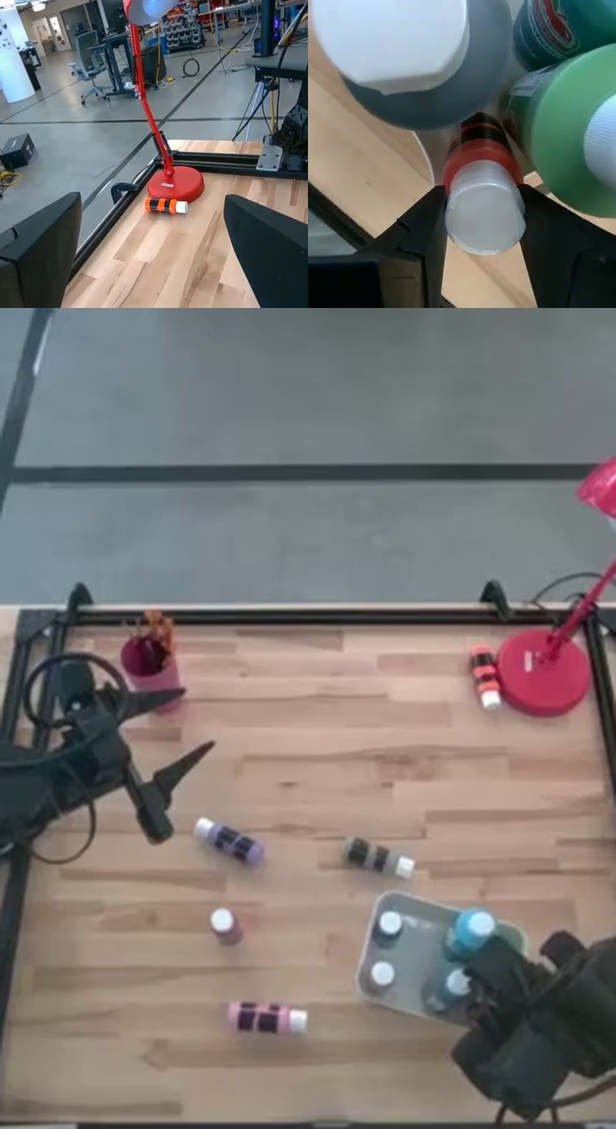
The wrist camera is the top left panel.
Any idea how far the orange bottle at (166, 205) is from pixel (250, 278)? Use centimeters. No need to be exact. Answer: Roughly 57cm.
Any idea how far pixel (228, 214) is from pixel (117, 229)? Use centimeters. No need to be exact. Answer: Roughly 58cm.
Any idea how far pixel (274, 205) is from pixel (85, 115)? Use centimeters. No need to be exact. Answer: Roughly 375cm.
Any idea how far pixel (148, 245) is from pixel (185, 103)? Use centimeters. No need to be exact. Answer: Roughly 323cm.
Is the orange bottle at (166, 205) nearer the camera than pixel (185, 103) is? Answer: Yes.
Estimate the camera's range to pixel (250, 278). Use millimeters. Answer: Roughly 92mm.
